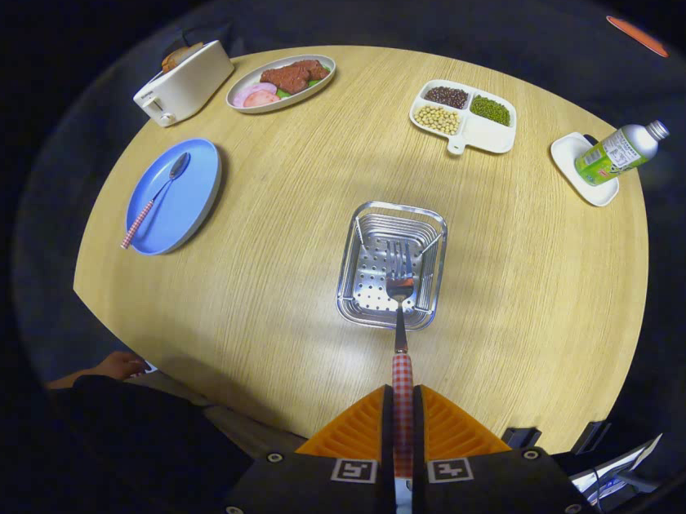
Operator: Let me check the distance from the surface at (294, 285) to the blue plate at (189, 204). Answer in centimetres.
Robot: ~22.2 cm
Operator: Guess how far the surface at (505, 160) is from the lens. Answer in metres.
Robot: ~0.294 m
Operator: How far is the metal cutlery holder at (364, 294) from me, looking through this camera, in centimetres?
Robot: ~28.1 cm
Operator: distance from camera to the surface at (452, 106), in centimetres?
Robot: ~31.2 cm
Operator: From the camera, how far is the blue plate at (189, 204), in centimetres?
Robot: ~34.4 cm
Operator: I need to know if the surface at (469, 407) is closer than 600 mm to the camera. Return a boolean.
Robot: true
